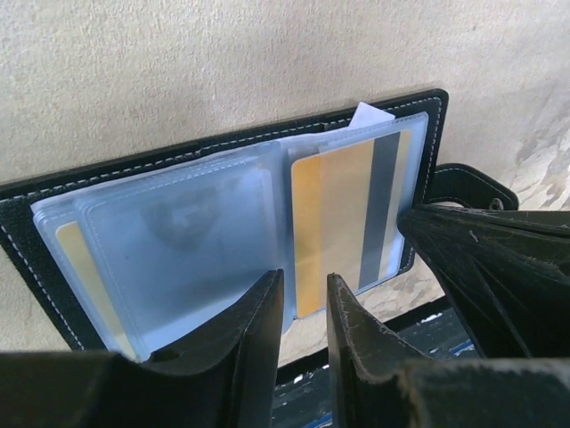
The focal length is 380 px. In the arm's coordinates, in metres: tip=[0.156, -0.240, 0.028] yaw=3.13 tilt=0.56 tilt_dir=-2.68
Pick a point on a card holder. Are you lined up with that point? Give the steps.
Card holder: pixel (3, 204)
Where the gripper would land: (291, 262)
Error right in the image ≈ -0.079 m
Error up in the image ≈ 0.050 m
Image right, in the arm's axes = (cos(yaw), sin(yaw)) = (cos(3.13), sin(3.13)) = (-1.000, 0.012)
Image up, in the arm's axes = (-sin(yaw), cos(yaw)) = (-0.012, -1.000)
Move = error right × image right + error up × image up = -0.079 × (-1.000, 0.012) + 0.050 × (-0.012, -1.000) = (0.078, -0.051) m
Target = tip + move = (0.156, -0.240) + (0.078, -0.051) = (0.234, -0.291) m
Length of the move = √(0.078² + (-0.051)²) = 0.093 m
Lined up (within 0.02 m)? 0.093 ≥ 0.02, so no
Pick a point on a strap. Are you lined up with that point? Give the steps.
Strap: pixel (464, 186)
Where the gripper would land: (291, 262)
Error right in the image ≈ 0.090 m
Error up in the image ≈ 0.013 m
Image right, in the arm's axes = (cos(yaw), sin(yaw)) = (cos(3.13), sin(3.13)) = (-1.000, 0.012)
Image up, in the arm's axes = (-sin(yaw), cos(yaw)) = (-0.012, -1.000)
Move = error right × image right + error up × image up = 0.090 × (-1.000, 0.012) + 0.013 × (-0.012, -1.000) = (-0.090, -0.012) m
Target = tip + move = (0.156, -0.240) + (-0.090, -0.012) = (0.066, -0.252) m
Length of the move = √((-0.090)² + (-0.012)²) = 0.091 m
Lined up (within 0.02 m)? 0.091 ≥ 0.02, so no
